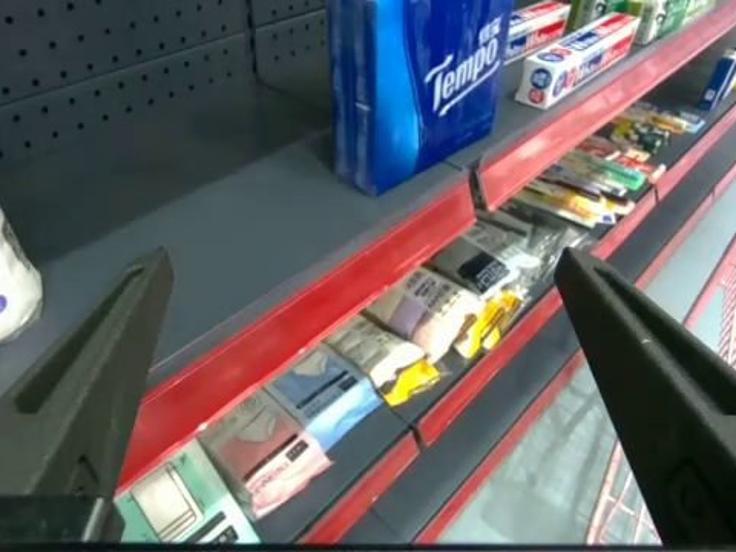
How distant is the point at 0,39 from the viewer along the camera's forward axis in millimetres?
406

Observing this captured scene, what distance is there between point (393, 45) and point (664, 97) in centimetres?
152.9

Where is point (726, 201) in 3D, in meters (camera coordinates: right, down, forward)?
(1.400, -0.291, 2.104)

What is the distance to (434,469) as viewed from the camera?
1.109 meters

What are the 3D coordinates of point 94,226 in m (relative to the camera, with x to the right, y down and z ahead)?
(-0.217, -0.039, 0.385)

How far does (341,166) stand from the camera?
413mm

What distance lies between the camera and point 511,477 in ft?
4.076

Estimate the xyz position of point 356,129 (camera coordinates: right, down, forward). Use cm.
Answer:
(-0.9, -10.8, 37.8)

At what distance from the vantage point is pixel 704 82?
5.337ft

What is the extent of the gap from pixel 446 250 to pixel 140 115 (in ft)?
1.751

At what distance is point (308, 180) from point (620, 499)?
115.6 cm

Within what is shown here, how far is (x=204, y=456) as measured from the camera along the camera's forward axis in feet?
1.996

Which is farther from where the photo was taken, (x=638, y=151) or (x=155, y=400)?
(x=638, y=151)

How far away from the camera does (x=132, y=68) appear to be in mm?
496

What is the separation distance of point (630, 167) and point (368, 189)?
41.57 inches

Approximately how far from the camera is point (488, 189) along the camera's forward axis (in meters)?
0.467

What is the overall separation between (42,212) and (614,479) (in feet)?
4.294

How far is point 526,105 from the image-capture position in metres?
0.543

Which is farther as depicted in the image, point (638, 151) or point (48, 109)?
point (638, 151)

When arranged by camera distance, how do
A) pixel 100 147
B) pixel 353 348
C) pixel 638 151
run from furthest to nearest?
pixel 638 151 → pixel 353 348 → pixel 100 147

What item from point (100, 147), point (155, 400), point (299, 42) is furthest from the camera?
point (299, 42)

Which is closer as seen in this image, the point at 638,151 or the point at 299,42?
the point at 299,42

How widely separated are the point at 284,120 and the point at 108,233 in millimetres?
224
